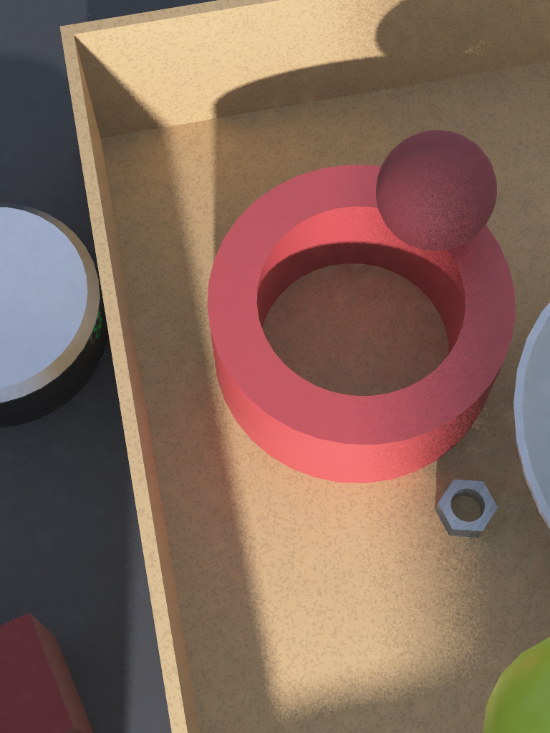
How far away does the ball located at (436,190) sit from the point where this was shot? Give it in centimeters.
about 41.5 cm
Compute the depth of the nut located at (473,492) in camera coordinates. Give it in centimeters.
about 45.9 cm
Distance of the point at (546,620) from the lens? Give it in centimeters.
about 44.8 cm
